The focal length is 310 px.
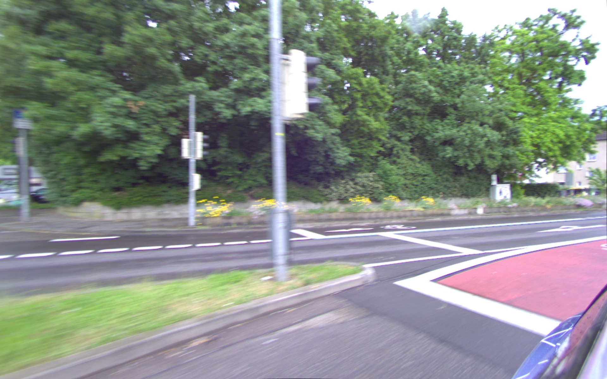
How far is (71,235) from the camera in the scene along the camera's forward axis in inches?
358

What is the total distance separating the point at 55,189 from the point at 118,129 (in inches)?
218

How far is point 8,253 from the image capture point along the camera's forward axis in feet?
21.9

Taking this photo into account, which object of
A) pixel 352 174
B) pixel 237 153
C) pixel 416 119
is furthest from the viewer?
pixel 416 119

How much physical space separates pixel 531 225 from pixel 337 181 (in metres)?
8.82

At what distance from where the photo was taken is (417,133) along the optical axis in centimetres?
2111

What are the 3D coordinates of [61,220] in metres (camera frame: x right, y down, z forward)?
(-8.83, 1.23, 11.64)

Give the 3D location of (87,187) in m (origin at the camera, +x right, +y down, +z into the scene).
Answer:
(-8.39, 0.07, 12.39)

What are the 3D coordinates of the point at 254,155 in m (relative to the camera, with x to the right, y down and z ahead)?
(-2.08, -1.37, 14.58)

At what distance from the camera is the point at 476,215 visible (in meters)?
15.3

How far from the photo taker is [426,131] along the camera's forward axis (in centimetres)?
1997

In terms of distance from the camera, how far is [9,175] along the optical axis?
22.1m

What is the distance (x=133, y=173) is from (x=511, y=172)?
2849 centimetres

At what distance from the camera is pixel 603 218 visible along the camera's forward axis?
15.3 metres

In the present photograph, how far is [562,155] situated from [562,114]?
2912mm

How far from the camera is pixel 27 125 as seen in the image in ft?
35.7

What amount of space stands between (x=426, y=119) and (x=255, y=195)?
1212 cm

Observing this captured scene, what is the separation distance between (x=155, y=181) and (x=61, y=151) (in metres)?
3.43

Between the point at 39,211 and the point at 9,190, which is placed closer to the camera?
the point at 39,211

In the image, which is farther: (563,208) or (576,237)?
(563,208)

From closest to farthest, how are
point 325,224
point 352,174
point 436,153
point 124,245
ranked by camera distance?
1. point 124,245
2. point 325,224
3. point 352,174
4. point 436,153

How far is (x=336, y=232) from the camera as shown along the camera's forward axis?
9.99 m

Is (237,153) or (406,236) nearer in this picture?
(406,236)
